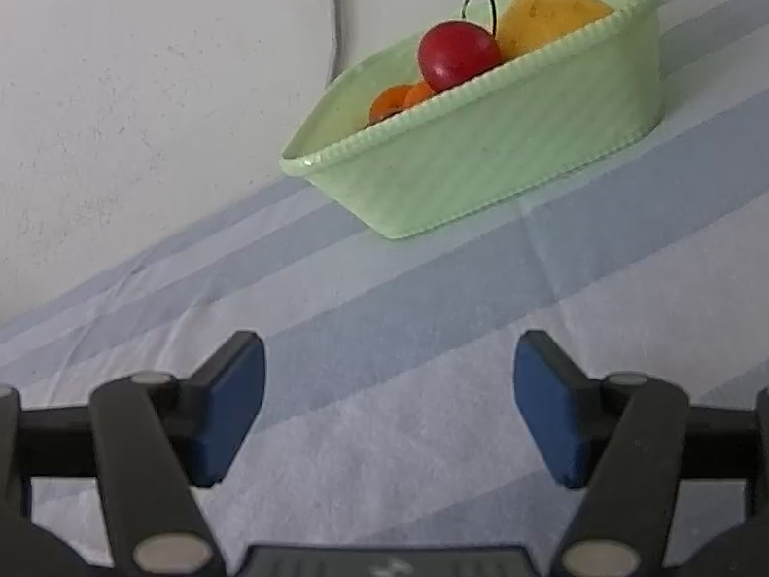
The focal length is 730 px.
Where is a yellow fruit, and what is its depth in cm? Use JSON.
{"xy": [550, 16], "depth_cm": 25.7}
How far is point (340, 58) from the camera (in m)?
0.505
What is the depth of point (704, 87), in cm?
27.1
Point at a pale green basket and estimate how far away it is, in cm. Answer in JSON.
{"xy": [502, 164], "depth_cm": 27.0}
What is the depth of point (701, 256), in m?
0.190
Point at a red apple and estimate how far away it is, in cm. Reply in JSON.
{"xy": [458, 54], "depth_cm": 25.2}
